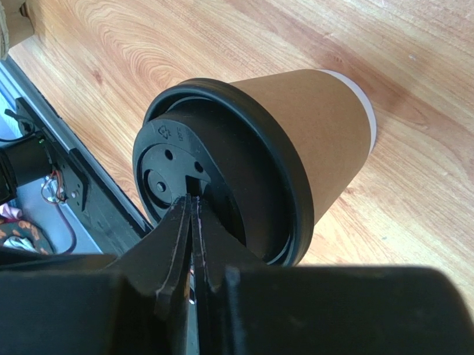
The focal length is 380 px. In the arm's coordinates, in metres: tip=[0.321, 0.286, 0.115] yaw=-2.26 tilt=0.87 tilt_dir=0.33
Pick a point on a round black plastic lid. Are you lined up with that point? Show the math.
Round black plastic lid: at (224, 175)
Spot straight below the gripper: (322, 131)
Error right in the image ~ 0.022 m (as if seen from straight overhead; perspective puts the point's pixel left of the landing spot)
Error up in the image ~ 0.024 m (as if seen from straight overhead; perspective puts the point's pixel below the landing spot)
Image right, in the arm's axes = (cos(yaw), sin(yaw)) = (cos(-2.26), sin(-2.26)) = (-0.636, -0.772)
Image up, in the arm's axes = (-sin(yaw), cos(yaw)) = (0.772, -0.636)
Move = error right * image right + error up * image up = 0.022 * (-0.636, -0.772) + 0.024 * (0.772, -0.636) = (0.005, -0.032) m
Target = tip + move = (0.321, 0.286) + (0.005, -0.032) = (0.326, 0.254) m
Distance to move = sqrt(0.005**2 + (-0.032)**2) = 0.032 m
Lined up (within 0.02 m)? 0.032 >= 0.02, so no
